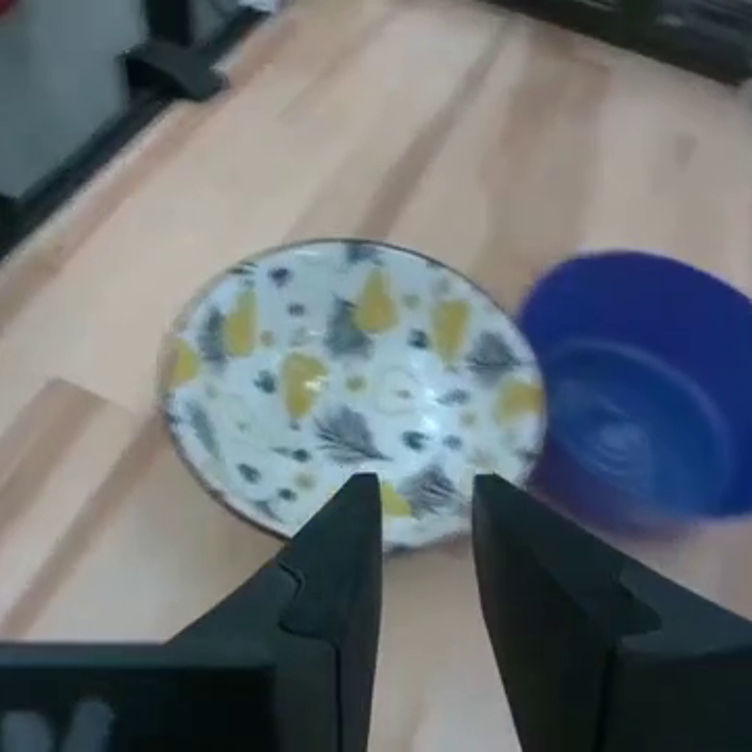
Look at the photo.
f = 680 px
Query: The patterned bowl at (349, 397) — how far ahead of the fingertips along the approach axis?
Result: 14.6 cm in the pointing direction.
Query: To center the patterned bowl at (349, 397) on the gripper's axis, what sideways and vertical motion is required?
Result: The alignment correction needed for the patterned bowl at (349, 397) in the tool frame is 1.5 cm left and 4.2 cm down.
